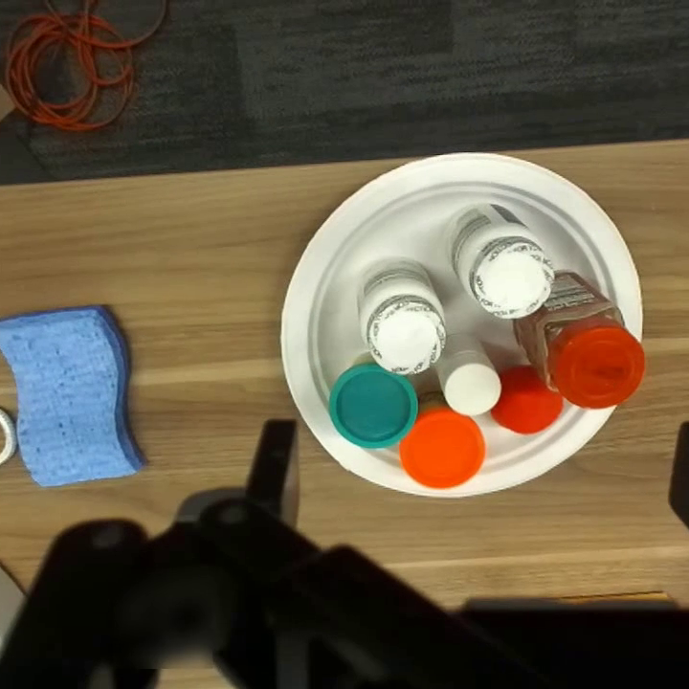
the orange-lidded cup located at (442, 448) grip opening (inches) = 1.9
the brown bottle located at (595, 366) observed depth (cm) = 33.7
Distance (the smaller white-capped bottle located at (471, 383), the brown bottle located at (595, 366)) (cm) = 7.8
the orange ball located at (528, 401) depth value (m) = 0.416
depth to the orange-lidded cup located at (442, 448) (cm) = 41.2
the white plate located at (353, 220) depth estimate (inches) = 15.6
